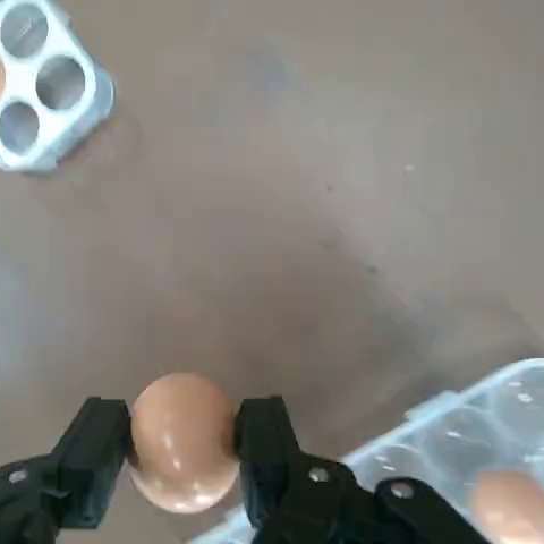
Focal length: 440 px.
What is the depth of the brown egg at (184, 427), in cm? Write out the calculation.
True span ~ 4.0 cm
Edge pixels: (184, 373), (184, 512)
Span in the image = 512 - 373 = 139 px
Distance from the camera = focal length * true span / span in the image = 440 * 4.0 / 139 = 12.7 cm
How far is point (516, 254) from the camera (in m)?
0.27
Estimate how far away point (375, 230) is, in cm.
28.9
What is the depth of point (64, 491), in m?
0.10
